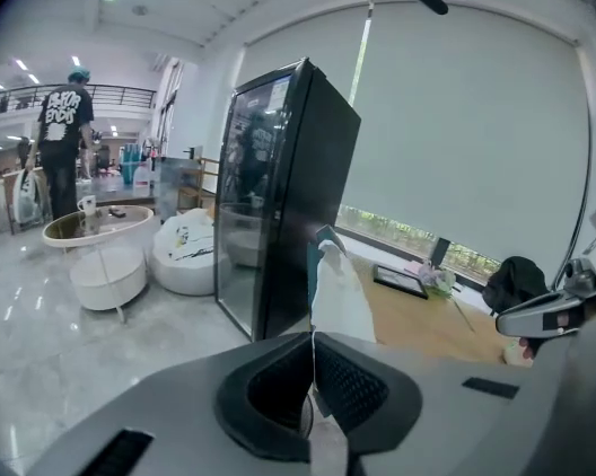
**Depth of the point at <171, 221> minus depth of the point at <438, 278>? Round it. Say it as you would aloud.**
seventy centimetres

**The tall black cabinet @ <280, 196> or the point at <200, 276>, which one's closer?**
the tall black cabinet @ <280, 196>

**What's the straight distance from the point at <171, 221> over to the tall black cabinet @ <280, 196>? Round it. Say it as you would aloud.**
one hundred twenty-one centimetres

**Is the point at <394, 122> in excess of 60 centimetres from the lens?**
yep

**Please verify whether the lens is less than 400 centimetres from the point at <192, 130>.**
yep

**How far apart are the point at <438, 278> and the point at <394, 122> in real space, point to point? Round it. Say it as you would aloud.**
ninety-seven centimetres

